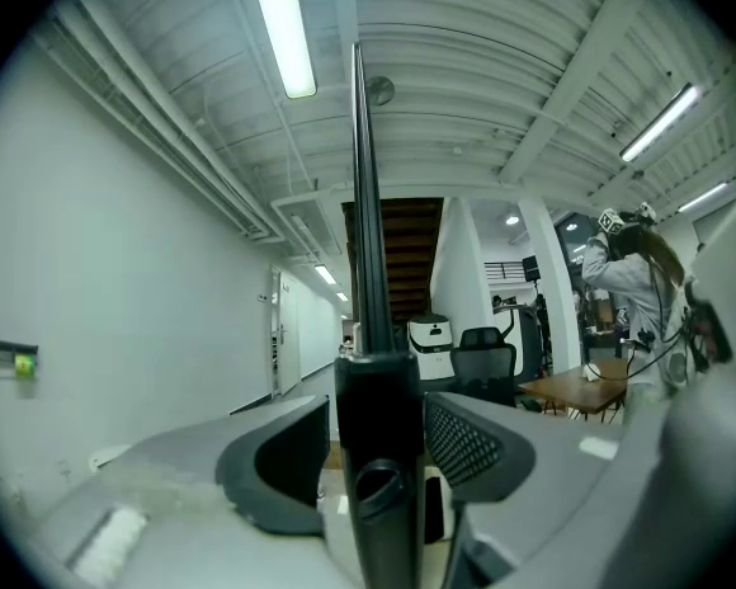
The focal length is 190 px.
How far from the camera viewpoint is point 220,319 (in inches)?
67.80

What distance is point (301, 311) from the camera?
150.43 inches

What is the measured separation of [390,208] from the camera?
215.3 centimetres

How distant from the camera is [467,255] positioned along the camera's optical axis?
6.206 feet

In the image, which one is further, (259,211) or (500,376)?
(259,211)

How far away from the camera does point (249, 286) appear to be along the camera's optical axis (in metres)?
2.295

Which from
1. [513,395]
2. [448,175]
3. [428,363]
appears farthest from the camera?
[428,363]

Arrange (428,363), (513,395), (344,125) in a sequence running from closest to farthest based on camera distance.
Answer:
1. (513,395)
2. (344,125)
3. (428,363)

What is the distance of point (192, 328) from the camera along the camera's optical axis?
134.3 centimetres

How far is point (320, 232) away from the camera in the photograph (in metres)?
2.754

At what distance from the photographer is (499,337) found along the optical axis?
126.0cm

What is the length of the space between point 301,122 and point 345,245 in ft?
5.872

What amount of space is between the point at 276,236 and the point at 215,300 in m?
1.112

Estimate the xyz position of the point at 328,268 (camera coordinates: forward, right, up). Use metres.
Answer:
(3.702, -0.785, 0.513)

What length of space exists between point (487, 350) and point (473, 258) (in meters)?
0.953

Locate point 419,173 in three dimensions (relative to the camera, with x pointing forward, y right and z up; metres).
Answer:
(1.736, 0.524, 1.240)

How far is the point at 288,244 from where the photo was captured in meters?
3.064

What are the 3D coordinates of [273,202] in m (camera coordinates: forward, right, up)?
(1.745, -0.970, 0.948)

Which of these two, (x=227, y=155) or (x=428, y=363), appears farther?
(x=428, y=363)

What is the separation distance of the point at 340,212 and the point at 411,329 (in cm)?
166.9

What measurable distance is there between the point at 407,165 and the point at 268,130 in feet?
4.460

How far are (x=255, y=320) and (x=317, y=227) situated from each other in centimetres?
155.9

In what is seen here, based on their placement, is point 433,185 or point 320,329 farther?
point 320,329
